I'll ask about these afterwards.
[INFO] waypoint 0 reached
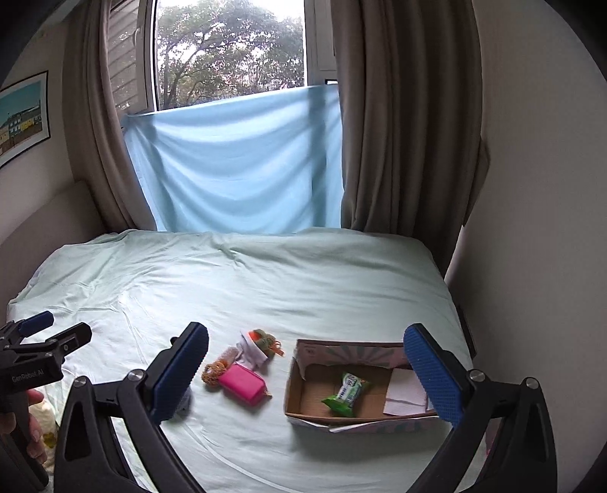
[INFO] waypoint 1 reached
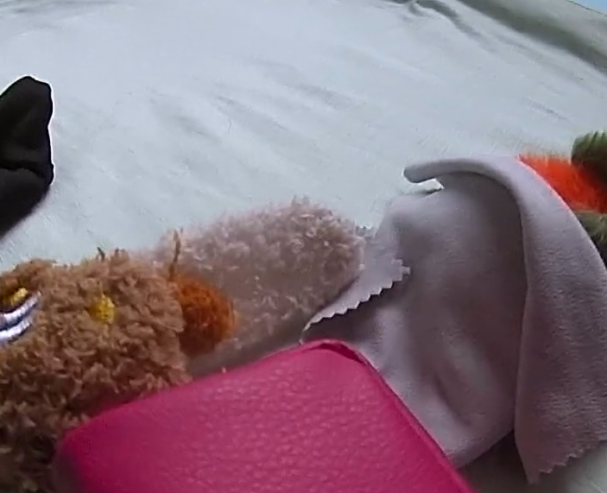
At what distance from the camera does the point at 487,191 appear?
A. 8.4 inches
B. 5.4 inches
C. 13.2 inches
B.
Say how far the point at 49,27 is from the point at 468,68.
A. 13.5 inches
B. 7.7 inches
A.
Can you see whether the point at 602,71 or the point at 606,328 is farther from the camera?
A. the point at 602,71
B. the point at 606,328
A.
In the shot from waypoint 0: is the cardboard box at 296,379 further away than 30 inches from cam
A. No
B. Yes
A.
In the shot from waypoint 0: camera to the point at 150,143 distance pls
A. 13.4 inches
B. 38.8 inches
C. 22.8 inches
B.
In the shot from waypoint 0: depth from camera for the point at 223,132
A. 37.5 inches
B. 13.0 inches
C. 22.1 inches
A.
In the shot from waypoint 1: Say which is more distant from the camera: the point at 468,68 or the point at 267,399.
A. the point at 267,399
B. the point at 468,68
B.
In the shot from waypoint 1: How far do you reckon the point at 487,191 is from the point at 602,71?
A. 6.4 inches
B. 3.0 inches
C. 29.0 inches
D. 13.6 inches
D.
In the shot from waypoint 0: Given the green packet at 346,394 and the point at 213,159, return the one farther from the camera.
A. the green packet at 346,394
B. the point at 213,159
B.
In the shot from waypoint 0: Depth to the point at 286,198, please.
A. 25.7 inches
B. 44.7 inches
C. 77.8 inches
B.
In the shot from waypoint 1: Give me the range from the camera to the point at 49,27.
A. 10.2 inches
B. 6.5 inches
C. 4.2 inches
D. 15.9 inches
D.
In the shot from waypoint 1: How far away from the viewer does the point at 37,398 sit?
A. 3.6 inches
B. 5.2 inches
A.
